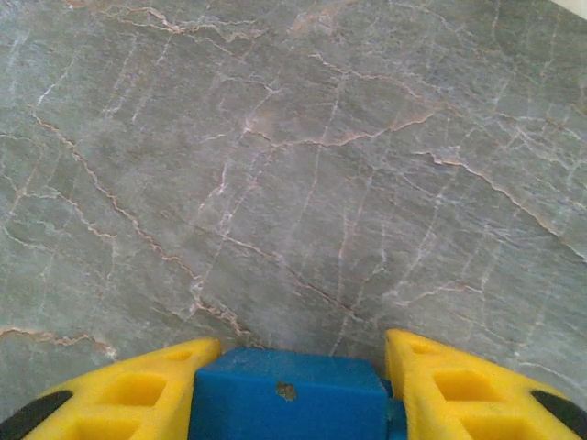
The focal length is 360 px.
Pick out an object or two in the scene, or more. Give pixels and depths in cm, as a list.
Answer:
- blue lego (288,399): 7.0 cm
- grey table (293,137): 11.5 cm

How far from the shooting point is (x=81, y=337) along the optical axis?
11.1 cm

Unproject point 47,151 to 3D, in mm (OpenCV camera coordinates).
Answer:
(-89, -23, 126)

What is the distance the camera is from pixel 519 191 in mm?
103

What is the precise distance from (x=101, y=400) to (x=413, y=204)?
0.089 metres

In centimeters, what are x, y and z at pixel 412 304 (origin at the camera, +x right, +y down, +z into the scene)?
(3.2, 2.5, 10.1)

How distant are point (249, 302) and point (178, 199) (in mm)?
40

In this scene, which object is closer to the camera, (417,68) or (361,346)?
(361,346)

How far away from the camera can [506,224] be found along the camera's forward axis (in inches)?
4.00

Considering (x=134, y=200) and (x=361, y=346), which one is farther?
(x=134, y=200)

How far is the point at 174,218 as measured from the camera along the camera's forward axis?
0.115 meters

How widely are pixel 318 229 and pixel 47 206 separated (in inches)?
3.67

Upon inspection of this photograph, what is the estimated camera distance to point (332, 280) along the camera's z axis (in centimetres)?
10.5

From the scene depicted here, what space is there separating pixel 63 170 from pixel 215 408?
103 mm

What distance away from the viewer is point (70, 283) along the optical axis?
0.115 meters

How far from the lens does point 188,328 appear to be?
10.7 centimetres

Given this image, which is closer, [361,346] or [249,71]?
[361,346]

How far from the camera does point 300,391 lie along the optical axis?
7.0 centimetres
